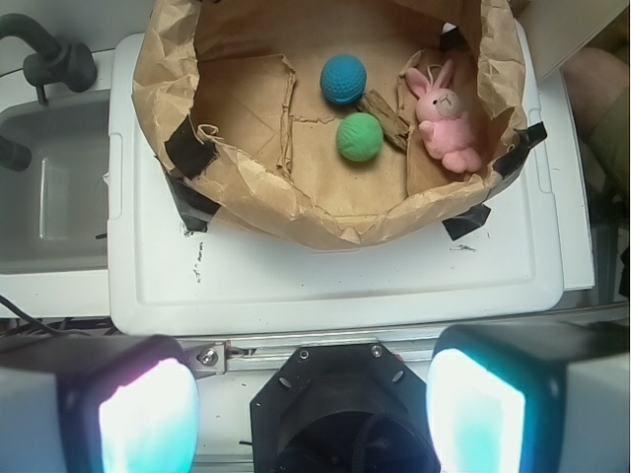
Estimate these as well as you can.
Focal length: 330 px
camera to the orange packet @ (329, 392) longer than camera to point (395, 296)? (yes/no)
no orange packet in this image
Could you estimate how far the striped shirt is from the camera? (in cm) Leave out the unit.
no striped shirt in this image
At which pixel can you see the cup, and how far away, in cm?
no cup visible
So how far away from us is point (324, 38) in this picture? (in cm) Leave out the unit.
29.7
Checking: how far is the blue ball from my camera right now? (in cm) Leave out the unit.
26.2
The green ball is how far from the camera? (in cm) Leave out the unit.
27.1
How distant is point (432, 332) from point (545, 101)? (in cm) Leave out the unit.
25.3
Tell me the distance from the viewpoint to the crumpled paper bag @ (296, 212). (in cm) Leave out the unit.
16.9
